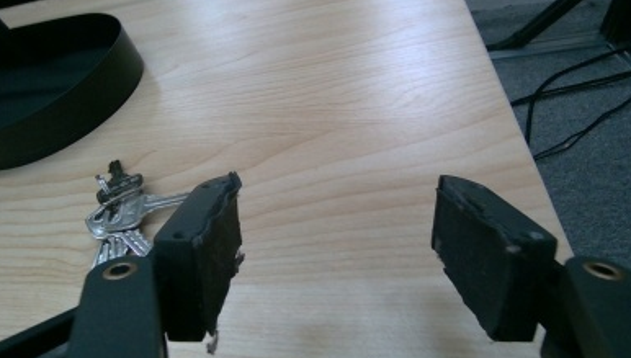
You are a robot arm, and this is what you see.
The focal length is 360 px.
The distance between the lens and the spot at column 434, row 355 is 4.4 inches.
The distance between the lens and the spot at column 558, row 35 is 46.8 inches.
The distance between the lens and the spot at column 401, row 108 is 7.5 inches.
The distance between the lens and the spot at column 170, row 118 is 9.0 inches.
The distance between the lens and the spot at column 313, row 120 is 7.8 inches.
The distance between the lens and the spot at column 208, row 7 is 13.4 inches.
